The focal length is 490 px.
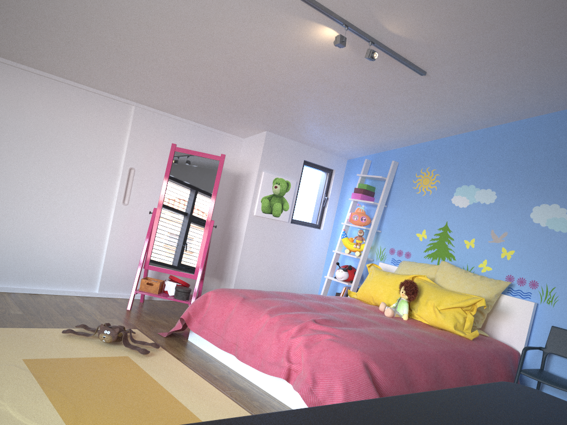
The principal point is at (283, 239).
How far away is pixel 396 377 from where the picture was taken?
2.69m

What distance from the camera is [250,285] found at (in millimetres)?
5021

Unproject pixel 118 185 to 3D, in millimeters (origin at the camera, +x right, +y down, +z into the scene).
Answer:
(-1471, -479, 4363)

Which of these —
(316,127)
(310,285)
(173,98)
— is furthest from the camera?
(310,285)

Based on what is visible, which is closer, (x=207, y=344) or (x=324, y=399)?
(x=324, y=399)

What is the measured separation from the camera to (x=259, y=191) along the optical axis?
488 cm

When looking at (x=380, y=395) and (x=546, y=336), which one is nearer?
(x=380, y=395)

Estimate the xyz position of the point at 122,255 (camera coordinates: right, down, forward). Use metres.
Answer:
(-1.47, 0.15, 4.48)

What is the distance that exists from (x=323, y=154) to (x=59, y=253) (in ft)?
9.27

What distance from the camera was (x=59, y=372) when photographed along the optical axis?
257 cm

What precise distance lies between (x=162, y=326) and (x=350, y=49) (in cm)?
248

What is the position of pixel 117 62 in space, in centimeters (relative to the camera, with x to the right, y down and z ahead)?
(-121, -129, 357)

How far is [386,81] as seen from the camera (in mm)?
3623

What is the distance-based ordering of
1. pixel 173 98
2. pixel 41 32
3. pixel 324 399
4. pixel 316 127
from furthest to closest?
pixel 316 127 → pixel 173 98 → pixel 41 32 → pixel 324 399

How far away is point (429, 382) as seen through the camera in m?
2.89

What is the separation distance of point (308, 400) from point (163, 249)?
7.65 feet

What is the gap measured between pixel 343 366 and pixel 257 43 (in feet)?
6.90

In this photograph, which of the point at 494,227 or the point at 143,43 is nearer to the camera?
the point at 143,43

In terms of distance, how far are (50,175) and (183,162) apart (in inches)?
42.9

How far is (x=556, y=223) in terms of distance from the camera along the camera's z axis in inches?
152

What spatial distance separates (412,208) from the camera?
16.0 ft

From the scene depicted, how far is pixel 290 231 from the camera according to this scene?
17.2 ft

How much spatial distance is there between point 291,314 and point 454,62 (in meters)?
2.00
